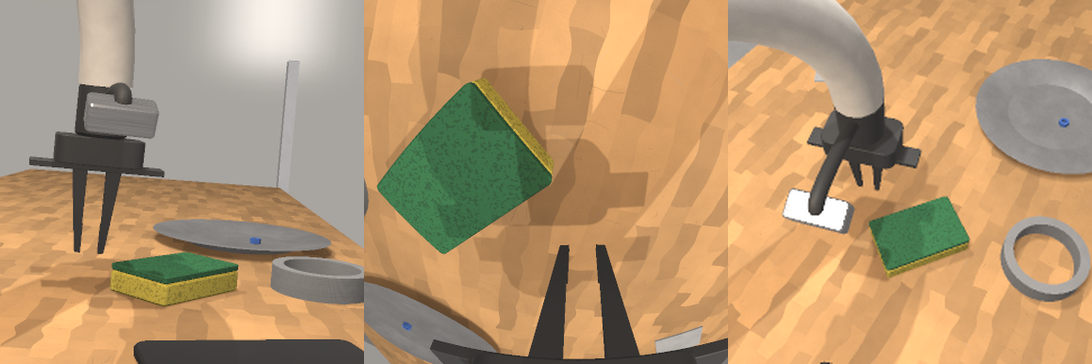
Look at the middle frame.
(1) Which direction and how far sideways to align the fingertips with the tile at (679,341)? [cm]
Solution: 13.2 cm right.
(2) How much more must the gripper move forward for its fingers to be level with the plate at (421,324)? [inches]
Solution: 0.7 in.
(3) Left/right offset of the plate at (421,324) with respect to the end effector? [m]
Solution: 0.210 m left.
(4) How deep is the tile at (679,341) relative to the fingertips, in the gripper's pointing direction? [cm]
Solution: 3.3 cm.
